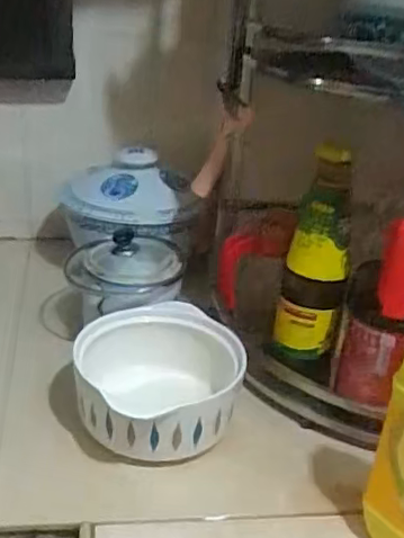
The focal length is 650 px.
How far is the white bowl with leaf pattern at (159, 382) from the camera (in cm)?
68.5
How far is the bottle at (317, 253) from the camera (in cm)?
70.4
